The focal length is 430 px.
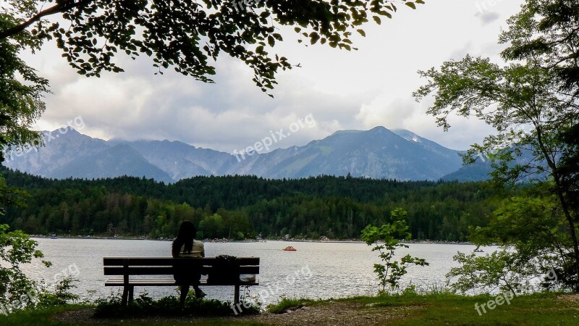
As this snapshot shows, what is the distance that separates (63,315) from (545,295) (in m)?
16.2

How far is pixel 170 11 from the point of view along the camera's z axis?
8102 millimetres

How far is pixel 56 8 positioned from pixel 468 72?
1578cm

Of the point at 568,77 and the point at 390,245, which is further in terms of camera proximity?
the point at 390,245

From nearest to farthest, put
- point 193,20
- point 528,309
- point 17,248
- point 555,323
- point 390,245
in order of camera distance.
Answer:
point 193,20 → point 555,323 → point 528,309 → point 17,248 → point 390,245

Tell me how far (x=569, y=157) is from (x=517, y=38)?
6260mm

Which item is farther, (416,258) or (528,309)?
(416,258)

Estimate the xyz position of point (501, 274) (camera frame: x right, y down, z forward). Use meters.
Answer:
(9.82, 5.19, 19.81)

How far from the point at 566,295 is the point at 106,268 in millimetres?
15854

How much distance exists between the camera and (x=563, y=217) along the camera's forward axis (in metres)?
18.5

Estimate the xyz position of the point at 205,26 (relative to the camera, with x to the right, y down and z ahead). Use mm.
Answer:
(-1598, -2608, 8164)

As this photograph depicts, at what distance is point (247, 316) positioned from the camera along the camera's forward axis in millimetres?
12492

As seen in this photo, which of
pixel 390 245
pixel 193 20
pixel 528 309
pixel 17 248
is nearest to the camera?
pixel 193 20

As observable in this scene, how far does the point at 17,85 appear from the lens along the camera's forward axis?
1509 cm

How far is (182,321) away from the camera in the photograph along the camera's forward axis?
11422mm

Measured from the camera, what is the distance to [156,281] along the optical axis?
1241 cm

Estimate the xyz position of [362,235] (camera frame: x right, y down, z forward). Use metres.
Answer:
(3.40, 3.33, 19.77)

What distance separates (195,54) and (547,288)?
58.1 feet

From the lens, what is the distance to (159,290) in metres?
39.8

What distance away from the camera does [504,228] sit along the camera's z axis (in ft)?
61.5

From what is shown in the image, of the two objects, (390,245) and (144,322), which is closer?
(144,322)

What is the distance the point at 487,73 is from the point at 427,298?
925 centimetres

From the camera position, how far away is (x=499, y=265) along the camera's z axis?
64.0 ft
